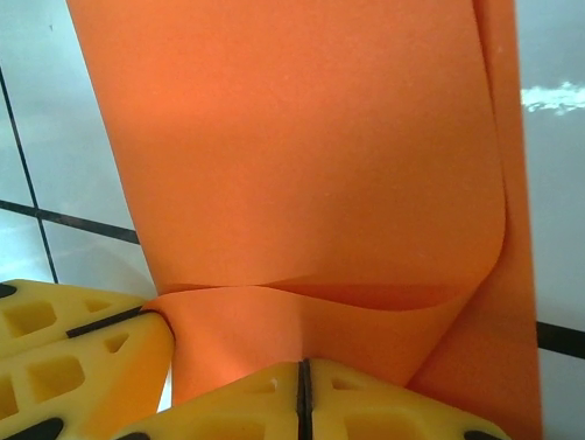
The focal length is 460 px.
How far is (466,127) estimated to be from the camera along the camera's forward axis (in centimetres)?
6.1

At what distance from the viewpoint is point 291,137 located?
0.081 meters

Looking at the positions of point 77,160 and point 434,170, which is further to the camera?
point 77,160

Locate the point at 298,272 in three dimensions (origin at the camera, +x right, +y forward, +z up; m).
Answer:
(0.001, 0.089, -0.010)

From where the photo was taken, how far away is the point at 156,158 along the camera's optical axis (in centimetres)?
10.8

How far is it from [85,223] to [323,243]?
94 mm

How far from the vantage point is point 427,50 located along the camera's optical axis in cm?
6.1

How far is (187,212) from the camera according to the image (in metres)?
0.106

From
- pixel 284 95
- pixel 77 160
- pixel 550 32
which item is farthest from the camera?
pixel 77 160

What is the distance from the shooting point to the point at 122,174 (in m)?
0.120

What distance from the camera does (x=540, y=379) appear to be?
0.064m

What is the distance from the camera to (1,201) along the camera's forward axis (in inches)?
7.54

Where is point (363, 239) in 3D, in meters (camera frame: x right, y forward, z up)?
(0.012, 0.077, -0.003)

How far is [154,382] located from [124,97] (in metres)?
0.071

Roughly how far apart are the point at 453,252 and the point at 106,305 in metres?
0.091

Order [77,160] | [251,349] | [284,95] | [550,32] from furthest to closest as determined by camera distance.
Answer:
[77,160] → [251,349] → [284,95] → [550,32]

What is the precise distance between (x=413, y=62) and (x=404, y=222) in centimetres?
2.3

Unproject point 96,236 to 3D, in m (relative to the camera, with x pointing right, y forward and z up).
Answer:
(-0.061, 0.142, -0.005)

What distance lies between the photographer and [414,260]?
7.2 centimetres

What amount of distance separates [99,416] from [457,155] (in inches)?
3.40

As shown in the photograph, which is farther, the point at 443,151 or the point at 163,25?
the point at 163,25

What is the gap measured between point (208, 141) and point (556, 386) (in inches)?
2.90

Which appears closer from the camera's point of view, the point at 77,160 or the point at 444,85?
the point at 444,85
